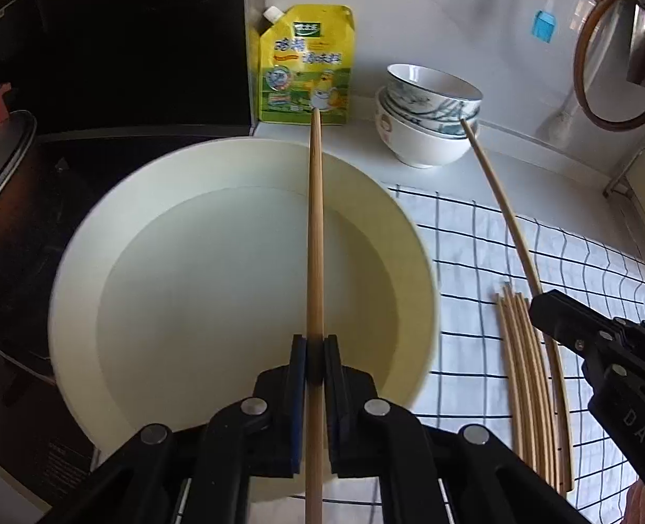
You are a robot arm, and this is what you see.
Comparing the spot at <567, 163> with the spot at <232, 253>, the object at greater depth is the spot at <567, 163>.
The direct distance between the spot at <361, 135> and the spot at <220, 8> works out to 0.256m.
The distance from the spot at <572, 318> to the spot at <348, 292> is 0.177m.
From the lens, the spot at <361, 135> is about 0.425m away.
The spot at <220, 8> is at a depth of 0.256m.
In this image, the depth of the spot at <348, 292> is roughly 0.264m.
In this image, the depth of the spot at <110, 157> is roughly 0.375m.
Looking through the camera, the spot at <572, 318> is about 0.114m away.
